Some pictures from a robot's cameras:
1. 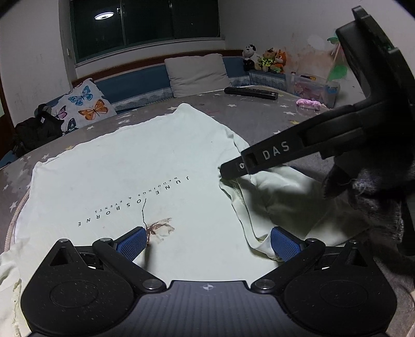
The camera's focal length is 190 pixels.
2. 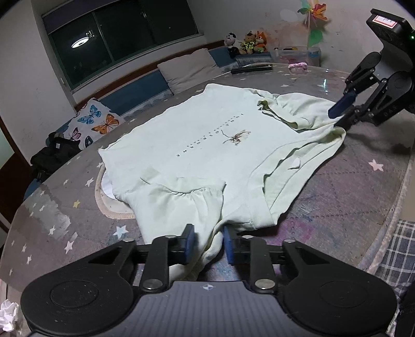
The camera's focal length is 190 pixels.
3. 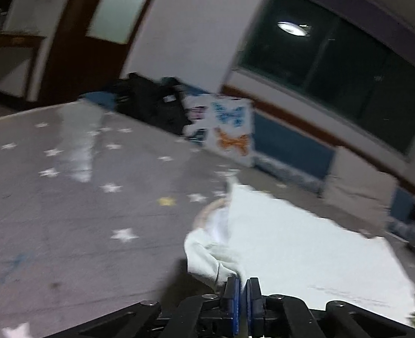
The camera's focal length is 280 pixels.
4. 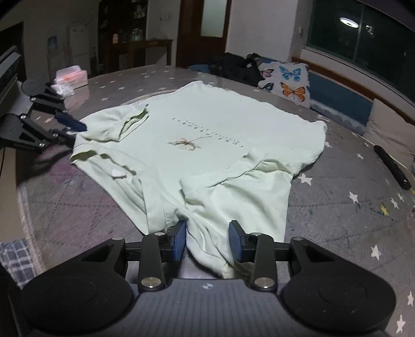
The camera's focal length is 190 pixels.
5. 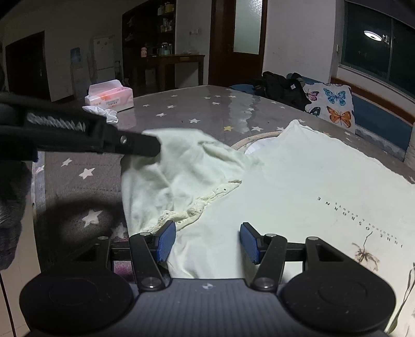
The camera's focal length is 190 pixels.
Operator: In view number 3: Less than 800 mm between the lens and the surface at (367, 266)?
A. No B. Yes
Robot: B. Yes
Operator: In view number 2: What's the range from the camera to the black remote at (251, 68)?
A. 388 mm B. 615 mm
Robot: B. 615 mm
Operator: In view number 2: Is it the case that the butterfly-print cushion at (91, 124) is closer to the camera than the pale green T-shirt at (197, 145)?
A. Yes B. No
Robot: B. No
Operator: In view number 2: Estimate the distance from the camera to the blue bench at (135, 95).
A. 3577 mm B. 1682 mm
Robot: B. 1682 mm
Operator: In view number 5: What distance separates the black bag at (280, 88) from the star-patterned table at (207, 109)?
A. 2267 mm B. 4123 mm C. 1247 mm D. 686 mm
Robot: C. 1247 mm
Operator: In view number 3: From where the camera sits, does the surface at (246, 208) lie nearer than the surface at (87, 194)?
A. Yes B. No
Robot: B. No
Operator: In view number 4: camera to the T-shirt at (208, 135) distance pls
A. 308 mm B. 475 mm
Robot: A. 308 mm
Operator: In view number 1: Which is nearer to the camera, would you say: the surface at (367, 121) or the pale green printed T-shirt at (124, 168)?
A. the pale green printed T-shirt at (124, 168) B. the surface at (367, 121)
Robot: B. the surface at (367, 121)
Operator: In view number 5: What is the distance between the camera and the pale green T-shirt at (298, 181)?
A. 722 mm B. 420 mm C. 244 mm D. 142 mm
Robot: C. 244 mm
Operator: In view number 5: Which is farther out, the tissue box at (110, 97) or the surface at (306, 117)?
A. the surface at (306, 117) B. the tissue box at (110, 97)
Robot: A. the surface at (306, 117)
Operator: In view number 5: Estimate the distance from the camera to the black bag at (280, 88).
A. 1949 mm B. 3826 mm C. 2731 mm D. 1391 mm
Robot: D. 1391 mm
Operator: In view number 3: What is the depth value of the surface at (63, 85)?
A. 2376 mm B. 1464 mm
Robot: A. 2376 mm
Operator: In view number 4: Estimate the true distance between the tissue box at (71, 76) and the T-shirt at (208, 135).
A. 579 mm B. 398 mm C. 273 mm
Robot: A. 579 mm
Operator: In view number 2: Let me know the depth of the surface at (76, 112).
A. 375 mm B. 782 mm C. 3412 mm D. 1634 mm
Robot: D. 1634 mm
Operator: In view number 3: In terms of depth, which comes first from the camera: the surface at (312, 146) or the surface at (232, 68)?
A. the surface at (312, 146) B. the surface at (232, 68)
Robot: A. the surface at (312, 146)
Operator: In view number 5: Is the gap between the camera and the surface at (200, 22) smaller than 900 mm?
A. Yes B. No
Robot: B. No
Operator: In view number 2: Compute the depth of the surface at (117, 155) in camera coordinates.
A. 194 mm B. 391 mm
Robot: B. 391 mm
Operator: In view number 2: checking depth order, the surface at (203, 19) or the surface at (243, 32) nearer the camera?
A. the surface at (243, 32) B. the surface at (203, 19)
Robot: A. the surface at (243, 32)
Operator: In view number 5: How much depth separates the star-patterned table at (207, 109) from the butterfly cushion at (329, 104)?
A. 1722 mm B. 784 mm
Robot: B. 784 mm
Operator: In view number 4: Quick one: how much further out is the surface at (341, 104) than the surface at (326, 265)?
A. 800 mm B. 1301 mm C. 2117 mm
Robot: B. 1301 mm
